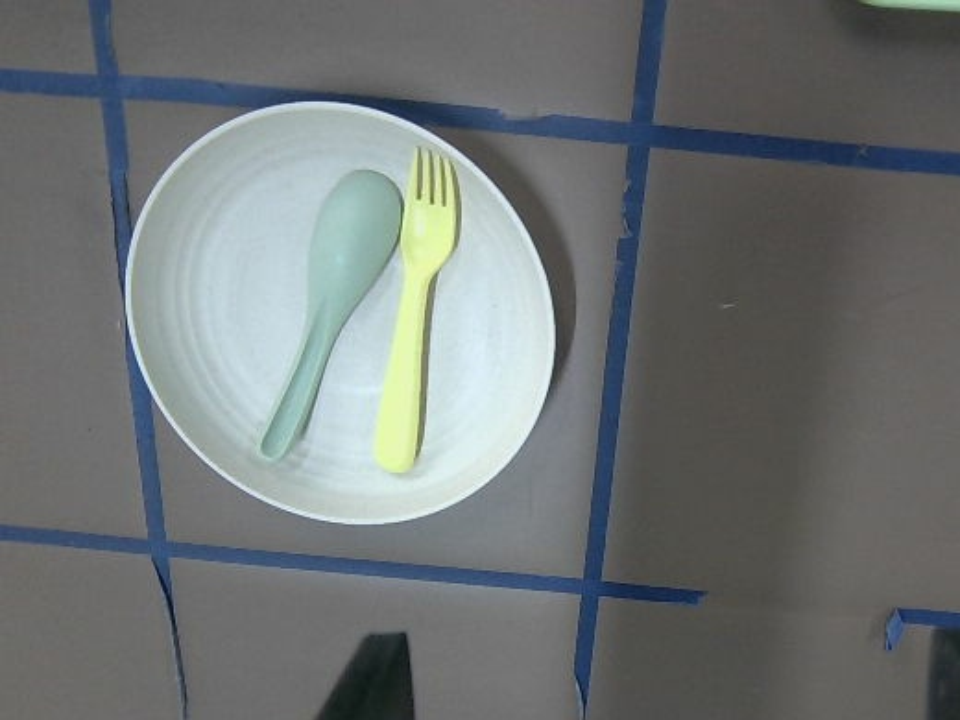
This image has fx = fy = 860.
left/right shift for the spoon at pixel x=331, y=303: left 14.7 cm
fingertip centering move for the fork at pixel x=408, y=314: left 11.1 cm, up 4.5 cm
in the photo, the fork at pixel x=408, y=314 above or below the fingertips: above
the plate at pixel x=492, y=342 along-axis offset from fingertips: 27.5 cm
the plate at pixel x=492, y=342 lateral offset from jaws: left 7.4 cm
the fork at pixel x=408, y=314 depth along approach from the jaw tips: 26.3 cm
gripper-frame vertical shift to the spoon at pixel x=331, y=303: up 5.0 cm
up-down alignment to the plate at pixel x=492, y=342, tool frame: up 3.0 cm
